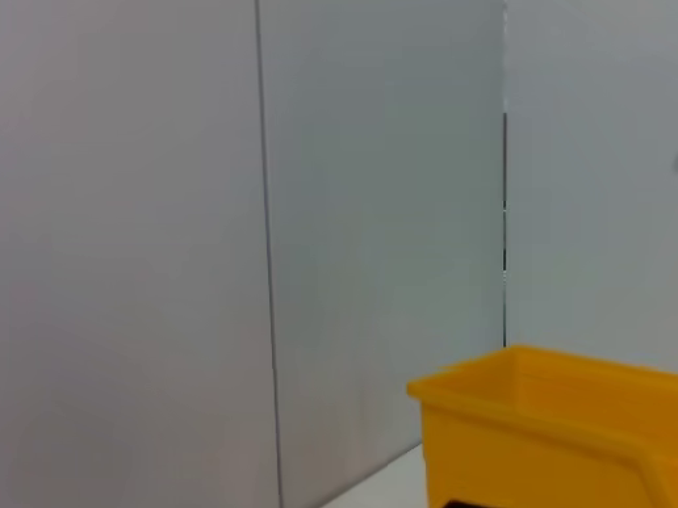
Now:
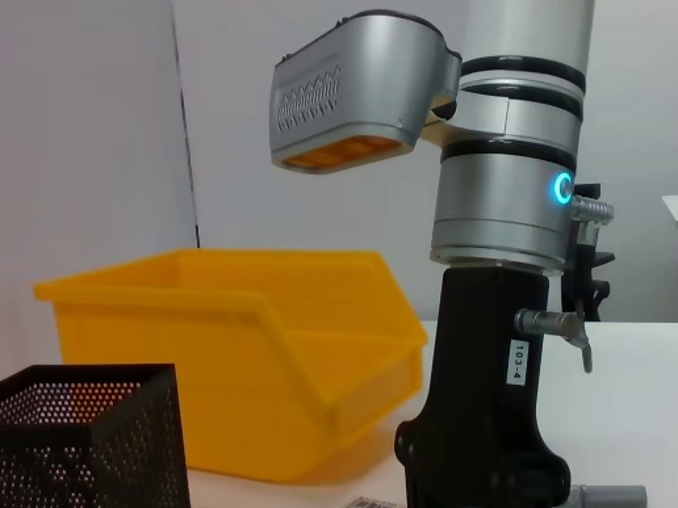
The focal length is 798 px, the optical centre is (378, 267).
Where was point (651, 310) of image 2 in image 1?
out of view
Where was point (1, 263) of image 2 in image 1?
[362, 343]
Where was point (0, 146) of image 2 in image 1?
[370, 240]
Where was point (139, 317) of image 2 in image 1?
[508, 432]
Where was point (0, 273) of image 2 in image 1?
[360, 353]
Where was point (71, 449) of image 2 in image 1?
out of view
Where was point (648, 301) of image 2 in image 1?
out of view
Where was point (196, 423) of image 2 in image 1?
out of view
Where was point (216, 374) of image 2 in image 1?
[581, 503]
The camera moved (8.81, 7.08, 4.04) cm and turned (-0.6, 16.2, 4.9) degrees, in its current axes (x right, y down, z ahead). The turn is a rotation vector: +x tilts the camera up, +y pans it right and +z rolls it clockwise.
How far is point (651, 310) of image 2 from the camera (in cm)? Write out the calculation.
Match in image 1: out of view, so can't triangulate
Depth by eye ≈ 267.8 cm
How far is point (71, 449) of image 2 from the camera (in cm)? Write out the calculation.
Match in image 1: out of view, so can't triangulate
Depth by eye ≈ 29.3 cm
